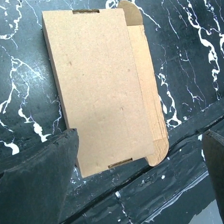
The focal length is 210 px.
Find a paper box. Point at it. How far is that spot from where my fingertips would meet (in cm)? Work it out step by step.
Where the fingertips would meet: at (139, 134), depth ~ 14.9 cm
Paper box: at (102, 88), depth ~ 23.6 cm
Ahead = object depth - fingertip depth = 23.6 - 14.9 = 8.7 cm
Right of the fingertips ~ -4.4 cm
Down from the fingertips ~ -4.1 cm
Distance = sqrt(ahead**2 + right**2 + down**2) = sqrt(8.7**2 + (-4.4)**2 + (-4.1)**2) = 10.6 cm
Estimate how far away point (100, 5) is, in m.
0.292
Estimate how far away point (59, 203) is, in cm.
11.7
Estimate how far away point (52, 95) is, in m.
0.261
